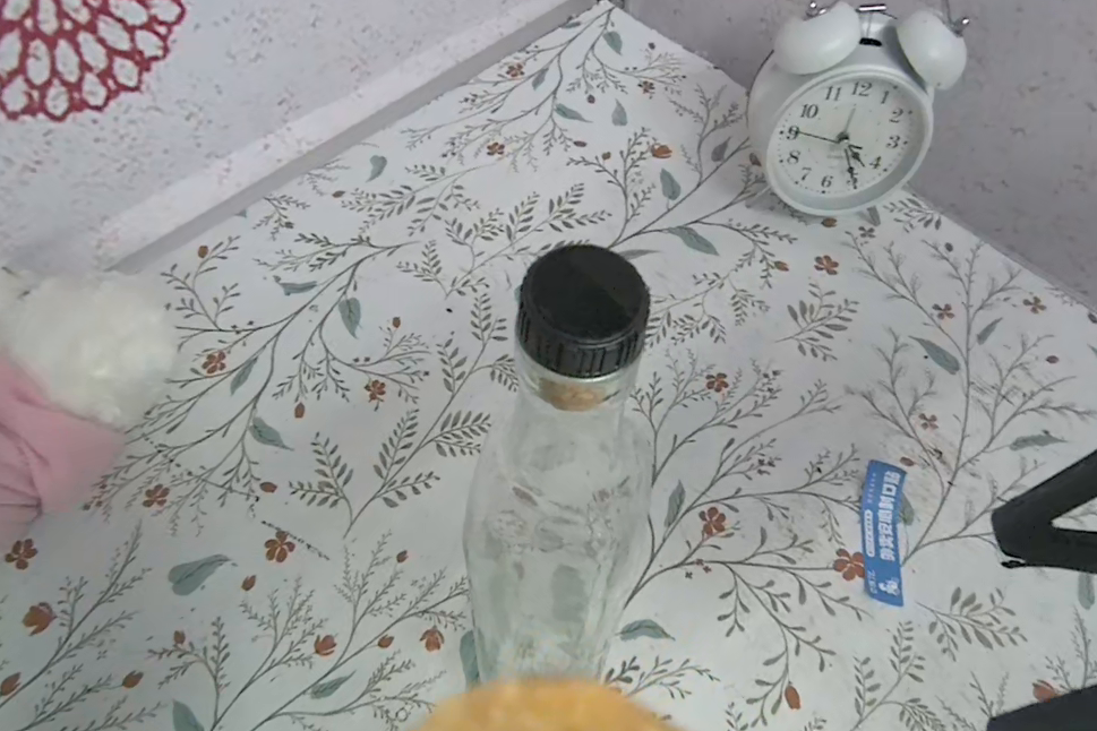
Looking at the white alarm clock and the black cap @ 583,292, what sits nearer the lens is the black cap.
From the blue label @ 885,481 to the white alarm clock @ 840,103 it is 8.8 inches.
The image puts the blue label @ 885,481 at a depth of 16.8 inches.
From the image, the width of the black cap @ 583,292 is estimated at 1.1 inches.
